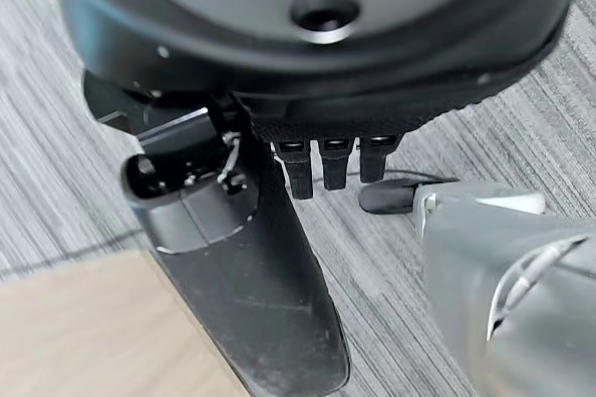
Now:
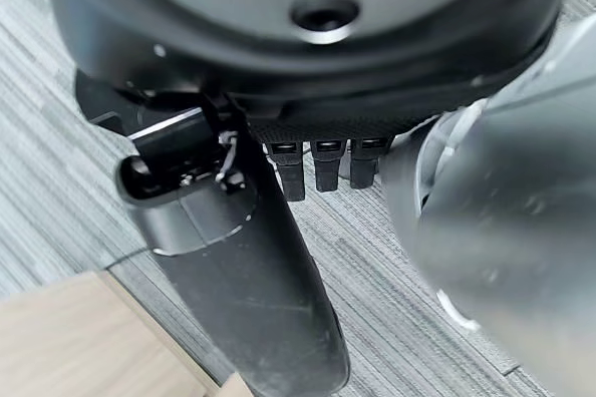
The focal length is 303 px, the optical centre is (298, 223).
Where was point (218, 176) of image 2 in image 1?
moved
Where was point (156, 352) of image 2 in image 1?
[196, 349]
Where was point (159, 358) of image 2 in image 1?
[199, 356]
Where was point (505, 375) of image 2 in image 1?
out of view
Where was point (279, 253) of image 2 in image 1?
on the gripper
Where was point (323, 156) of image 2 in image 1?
moved
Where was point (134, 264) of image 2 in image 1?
hidden
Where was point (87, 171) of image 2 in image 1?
hidden
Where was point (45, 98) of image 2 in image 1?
hidden
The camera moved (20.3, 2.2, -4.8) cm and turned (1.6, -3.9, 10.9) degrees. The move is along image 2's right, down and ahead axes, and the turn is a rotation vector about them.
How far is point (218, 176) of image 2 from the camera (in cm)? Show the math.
Same point in image 1: it moved, so can't triangulate
Estimated depth: about 5.9 cm
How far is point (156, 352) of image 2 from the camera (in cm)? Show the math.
Same point in image 1: (196, 349)
Lens distortion: small
Corrected for the turn = (196, 349) rotated by (-1.6, 3.9, -10.9) degrees = (243, 372)
Shift in x = 243 - 156 = 87 px
Pixels from centre = 243 - 298 = -55 px
Depth = (focal length * move right - pixels from centre * move ahead) / shift = (303 * 20.3 - (-55) * (-4.8)) / 87 = (6150.9 - 264) / 87 = 5886.9 / 87 = 67.7 cm
